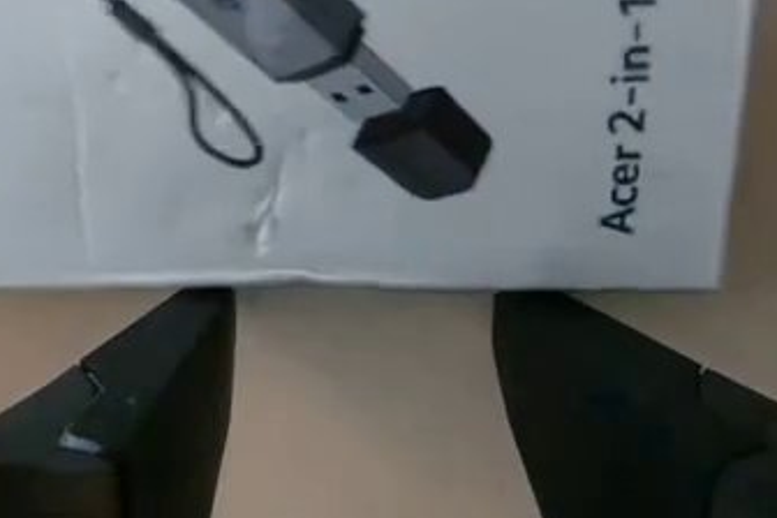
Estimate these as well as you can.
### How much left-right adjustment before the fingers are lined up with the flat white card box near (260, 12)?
Just about 0.016 meters left.

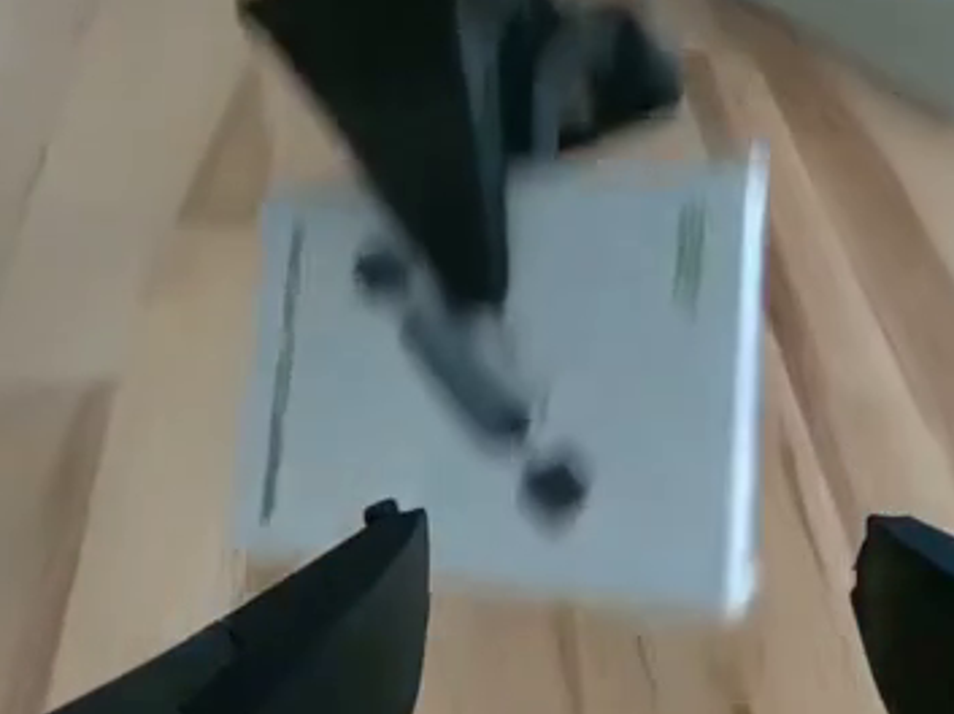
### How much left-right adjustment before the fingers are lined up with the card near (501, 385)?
Just about 0.023 meters left.

